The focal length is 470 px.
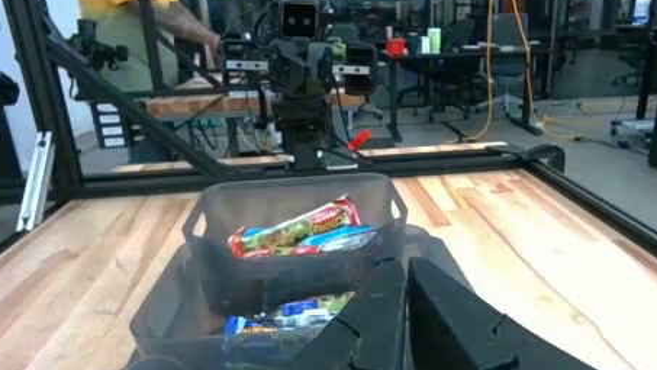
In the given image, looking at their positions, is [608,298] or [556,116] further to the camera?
[556,116]

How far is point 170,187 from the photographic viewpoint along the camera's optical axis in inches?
29.83

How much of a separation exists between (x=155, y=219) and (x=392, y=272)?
61.6 centimetres

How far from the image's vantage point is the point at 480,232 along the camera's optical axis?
0.55 metres

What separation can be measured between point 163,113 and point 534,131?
3735 mm

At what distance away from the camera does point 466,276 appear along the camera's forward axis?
0.46m

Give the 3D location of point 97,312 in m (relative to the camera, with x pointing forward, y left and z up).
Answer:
(0.444, 0.209, -0.117)

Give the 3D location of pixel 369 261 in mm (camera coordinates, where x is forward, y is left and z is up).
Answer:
(404, -35, -66)

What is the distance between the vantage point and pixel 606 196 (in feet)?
9.39

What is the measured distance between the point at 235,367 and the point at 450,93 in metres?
5.08

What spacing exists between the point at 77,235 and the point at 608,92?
18.279 feet

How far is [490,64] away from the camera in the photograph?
4623mm

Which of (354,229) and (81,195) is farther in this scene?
(81,195)

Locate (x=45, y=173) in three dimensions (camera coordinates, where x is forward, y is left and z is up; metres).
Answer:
(0.695, 0.394, 0.015)

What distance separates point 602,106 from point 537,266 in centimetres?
542.6

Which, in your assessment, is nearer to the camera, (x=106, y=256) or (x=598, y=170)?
(x=106, y=256)

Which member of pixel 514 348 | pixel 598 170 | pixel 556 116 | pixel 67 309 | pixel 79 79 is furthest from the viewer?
pixel 556 116

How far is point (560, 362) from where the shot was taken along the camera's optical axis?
59 millimetres

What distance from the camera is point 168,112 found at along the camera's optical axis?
1738 millimetres

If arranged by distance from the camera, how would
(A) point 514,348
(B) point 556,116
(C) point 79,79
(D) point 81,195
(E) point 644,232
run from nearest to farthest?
(A) point 514,348, (E) point 644,232, (C) point 79,79, (D) point 81,195, (B) point 556,116

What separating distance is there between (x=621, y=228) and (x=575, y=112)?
5190 millimetres

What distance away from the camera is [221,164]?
2.479ft

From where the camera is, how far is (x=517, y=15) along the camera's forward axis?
14.293 feet
